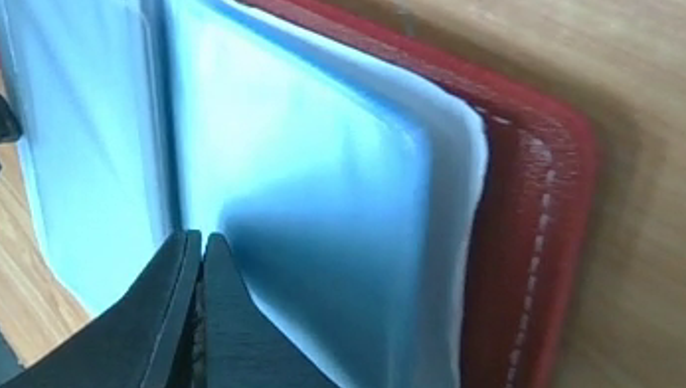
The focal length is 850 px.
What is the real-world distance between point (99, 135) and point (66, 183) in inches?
1.23

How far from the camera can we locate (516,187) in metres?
0.101

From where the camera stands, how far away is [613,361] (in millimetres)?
104

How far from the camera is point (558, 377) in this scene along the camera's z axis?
4.40 inches

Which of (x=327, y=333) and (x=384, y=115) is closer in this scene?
(x=384, y=115)

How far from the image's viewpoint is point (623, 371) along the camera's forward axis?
10.4 cm

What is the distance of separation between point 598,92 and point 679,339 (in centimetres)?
2.8

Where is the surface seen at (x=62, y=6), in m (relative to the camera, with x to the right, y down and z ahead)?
(-0.054, -0.036, 0.155)

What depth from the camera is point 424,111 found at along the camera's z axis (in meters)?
0.104

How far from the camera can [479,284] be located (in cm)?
11.2

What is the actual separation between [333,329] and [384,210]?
0.027 meters

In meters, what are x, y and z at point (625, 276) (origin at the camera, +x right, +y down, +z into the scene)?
(0.030, 0.009, 0.098)

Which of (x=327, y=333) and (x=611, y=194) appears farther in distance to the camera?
(x=327, y=333)

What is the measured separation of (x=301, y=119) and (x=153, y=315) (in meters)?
0.035

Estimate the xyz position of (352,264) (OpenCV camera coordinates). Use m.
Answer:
(0.001, 0.010, 0.120)

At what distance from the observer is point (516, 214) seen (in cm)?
10.3

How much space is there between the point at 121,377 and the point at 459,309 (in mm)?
46

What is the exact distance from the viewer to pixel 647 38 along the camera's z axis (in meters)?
0.086

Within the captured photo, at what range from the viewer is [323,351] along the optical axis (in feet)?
0.437

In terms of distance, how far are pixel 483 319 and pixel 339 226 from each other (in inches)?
0.89

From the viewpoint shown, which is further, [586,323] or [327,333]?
[327,333]
